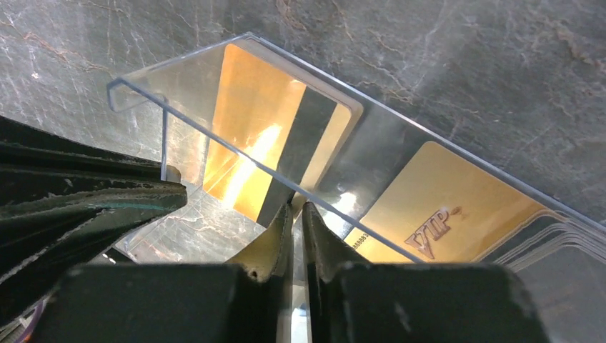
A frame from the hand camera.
[INFO] depth separation pixel column 69, row 193 to pixel column 318, row 146 (mm): 36
[INFO] pixel column 480, row 81 → pixel column 318, row 146 length (mm): 62
[INFO] estimated 3D distance, pixel column 279, row 66 to pixel column 69, row 193 (mm): 83
[INFO] distance from camera to pixel column 426, row 118 (mm): 115
[INFO] pixel column 279, row 66 to pixel column 480, row 81 depth separation (mm): 21
[INFO] pixel column 570, row 312 observed depth (mm): 137
[INFO] pixel column 127, row 14 to pixel column 426, row 118 straight line (mm): 141
[INFO] pixel column 127, row 14 camera range (mm): 142
